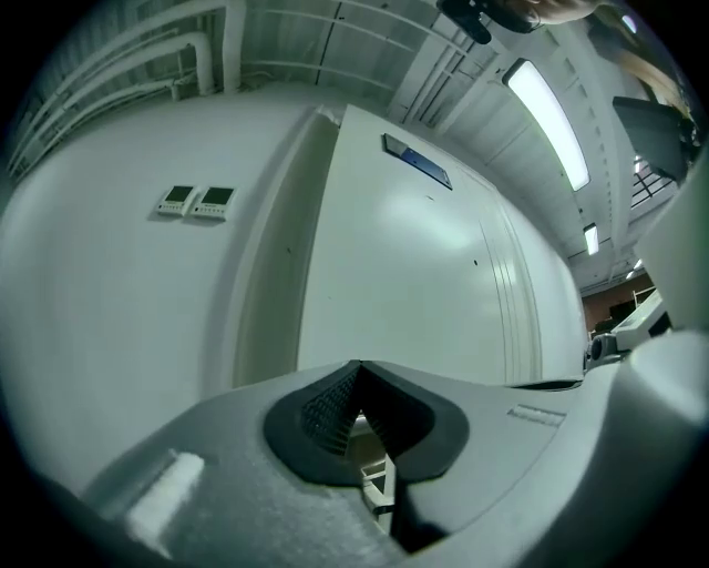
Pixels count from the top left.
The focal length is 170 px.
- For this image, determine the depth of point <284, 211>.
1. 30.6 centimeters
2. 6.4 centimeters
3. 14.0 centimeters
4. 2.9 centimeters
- 1
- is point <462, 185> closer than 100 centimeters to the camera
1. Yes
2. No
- 1
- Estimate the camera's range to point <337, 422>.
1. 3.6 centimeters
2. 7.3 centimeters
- 2
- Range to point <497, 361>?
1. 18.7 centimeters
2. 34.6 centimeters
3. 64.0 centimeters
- 2
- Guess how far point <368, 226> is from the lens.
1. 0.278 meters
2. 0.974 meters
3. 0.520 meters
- 1
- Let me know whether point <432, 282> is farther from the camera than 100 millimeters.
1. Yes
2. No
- 1
